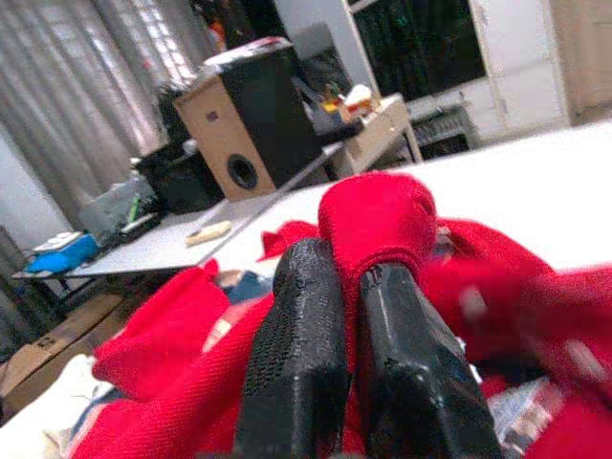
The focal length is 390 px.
What's the distance to the red cloth @ [378, 209] from the camera position?
A: 0.162 m
B: 0.523 m
C: 0.090 m
D: 0.291 m
Answer: C
What's the distance to the spot at pixel [220, 156] from the camera position?
A: 1.054 m
B: 0.594 m
C: 0.189 m
D: 0.335 m
Answer: A
What's the distance to the spot at pixel [551, 434] from the camera position?
A: 0.079 m
B: 0.016 m
C: 0.172 m
D: 0.036 m
Answer: C
What's the distance to the spot at pixel [212, 138] from the camera position?
A: 1.034 m
B: 0.606 m
Answer: A
